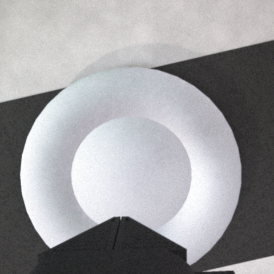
[request] How much distance separates the camera from the plate at (132, 160) (inches)? A rough figure will do. Number only.
[reply] 10
[request] Where along the depth axis is the surface at (87, 1), counting from the camera (inches)? A rough figure will do. Number only.
[reply] 9
[request] Kindly provide the distance between the plate at (132, 160) and the surface at (216, 249). Give it in inches. A rough figure will do. Number only.
[reply] 5
[request] Give me the range from the camera to the surface at (113, 92). Give it in inches. A rough figure will do. Number only.
[reply] 9
